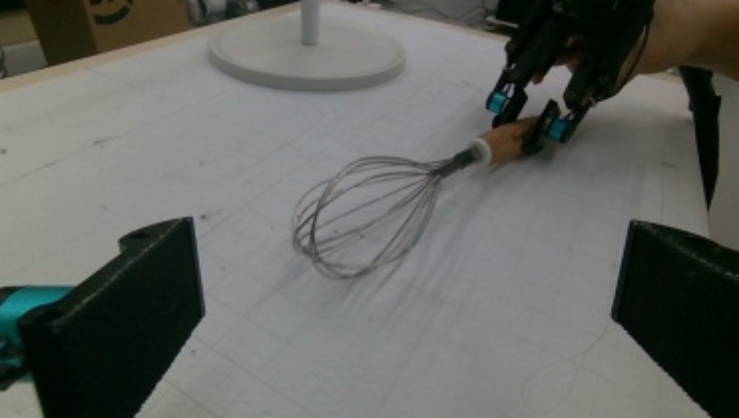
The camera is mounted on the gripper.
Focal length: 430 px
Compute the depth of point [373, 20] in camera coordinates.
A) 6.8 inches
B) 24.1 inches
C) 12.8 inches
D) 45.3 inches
B
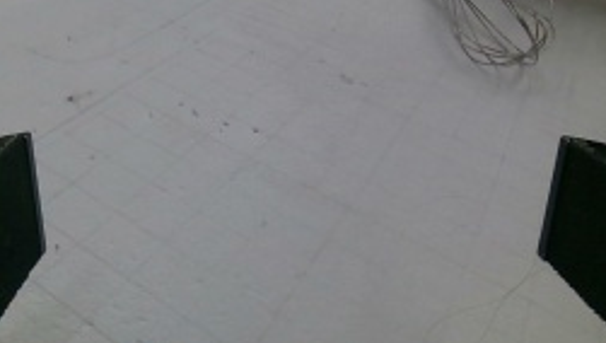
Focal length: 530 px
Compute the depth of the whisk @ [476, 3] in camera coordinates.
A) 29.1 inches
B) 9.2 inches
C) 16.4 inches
C
